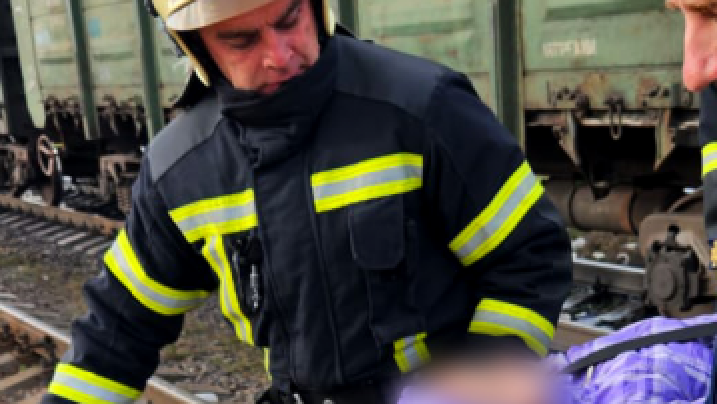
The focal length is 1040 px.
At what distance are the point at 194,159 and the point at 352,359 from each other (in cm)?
55

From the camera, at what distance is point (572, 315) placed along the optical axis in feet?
21.6

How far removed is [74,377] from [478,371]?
942mm

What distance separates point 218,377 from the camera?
243 inches

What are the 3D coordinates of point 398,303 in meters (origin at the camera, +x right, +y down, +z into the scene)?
(0.08, 0.21, 2.15)

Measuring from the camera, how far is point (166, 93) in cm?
994

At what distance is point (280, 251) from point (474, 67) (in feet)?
15.9

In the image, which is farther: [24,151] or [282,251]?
[24,151]

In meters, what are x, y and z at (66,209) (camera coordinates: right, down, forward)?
(-3.48, 0.10, 12.87)

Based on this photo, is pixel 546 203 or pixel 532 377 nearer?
pixel 532 377

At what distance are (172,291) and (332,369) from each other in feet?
1.56

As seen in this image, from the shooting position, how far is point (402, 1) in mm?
7303

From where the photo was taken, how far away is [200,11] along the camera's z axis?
2066 mm

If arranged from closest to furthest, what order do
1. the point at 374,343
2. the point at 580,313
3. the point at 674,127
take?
the point at 374,343 → the point at 674,127 → the point at 580,313

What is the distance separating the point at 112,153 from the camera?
1298 centimetres

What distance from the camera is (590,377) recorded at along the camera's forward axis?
70.0 inches

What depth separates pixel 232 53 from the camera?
7.02ft

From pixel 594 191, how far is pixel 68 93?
7467 millimetres

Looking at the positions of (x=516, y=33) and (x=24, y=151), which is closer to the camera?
(x=516, y=33)

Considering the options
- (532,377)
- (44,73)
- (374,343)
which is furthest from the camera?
(44,73)

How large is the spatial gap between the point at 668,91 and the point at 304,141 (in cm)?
379

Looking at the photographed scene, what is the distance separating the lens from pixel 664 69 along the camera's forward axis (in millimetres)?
5535

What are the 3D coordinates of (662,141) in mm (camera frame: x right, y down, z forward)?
(1659, -333, 5602)
